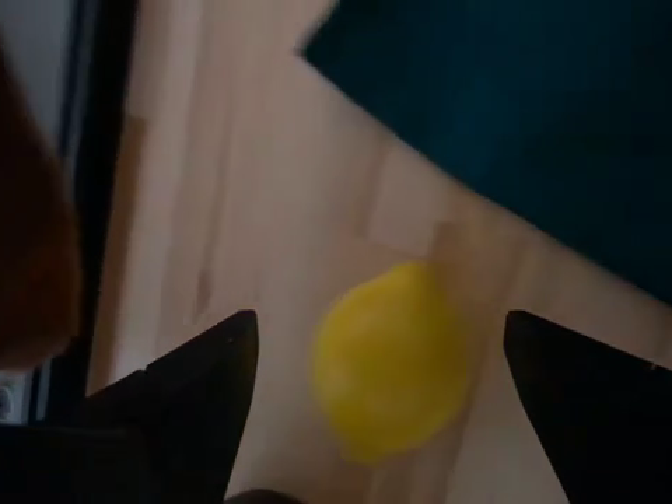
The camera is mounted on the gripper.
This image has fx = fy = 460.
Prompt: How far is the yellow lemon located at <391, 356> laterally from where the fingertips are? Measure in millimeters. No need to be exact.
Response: right 2

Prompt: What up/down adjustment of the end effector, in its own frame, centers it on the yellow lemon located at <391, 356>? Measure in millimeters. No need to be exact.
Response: down 9

